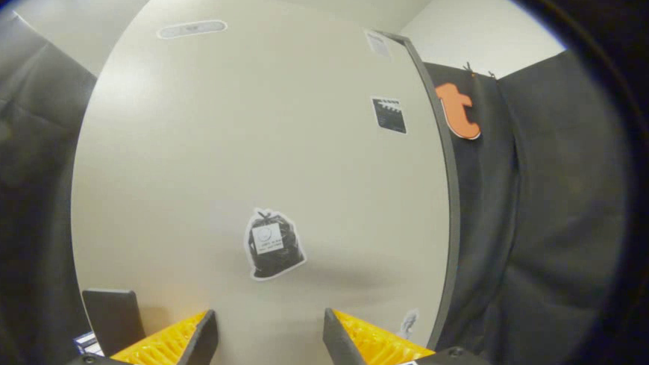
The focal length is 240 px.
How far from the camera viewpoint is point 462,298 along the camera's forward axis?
71.9 cm

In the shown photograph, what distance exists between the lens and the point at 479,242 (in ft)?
2.447

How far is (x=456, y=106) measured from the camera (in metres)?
0.826

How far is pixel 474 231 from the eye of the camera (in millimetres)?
752

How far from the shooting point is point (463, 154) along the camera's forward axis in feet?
2.608

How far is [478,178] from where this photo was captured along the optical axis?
78.2 cm

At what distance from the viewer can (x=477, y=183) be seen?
779 mm

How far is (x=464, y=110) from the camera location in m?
0.824
